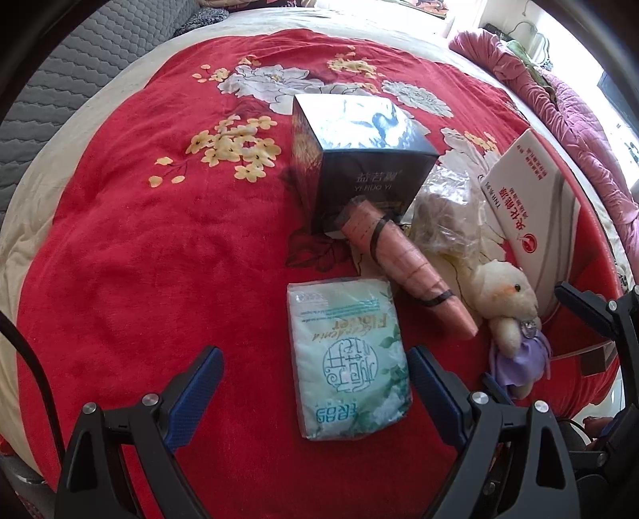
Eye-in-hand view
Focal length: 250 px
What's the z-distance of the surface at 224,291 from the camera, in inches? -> The surface at 224,291 lies at roughly 5.2 inches from the camera.
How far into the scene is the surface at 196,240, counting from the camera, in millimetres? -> From the viewpoint of this photo, the surface at 196,240 is 142 millimetres away.
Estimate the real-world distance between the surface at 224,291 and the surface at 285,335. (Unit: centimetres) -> Measured in 3D, the distance from the surface at 224,291 to the surface at 285,335 is 4.3 centimetres.
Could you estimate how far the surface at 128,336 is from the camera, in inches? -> The surface at 128,336 is at a depth of 4.4 inches.
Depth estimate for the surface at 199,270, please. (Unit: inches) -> The distance between the lens and the surface at 199,270 is 5.3 inches.
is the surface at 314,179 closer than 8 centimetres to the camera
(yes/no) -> No.
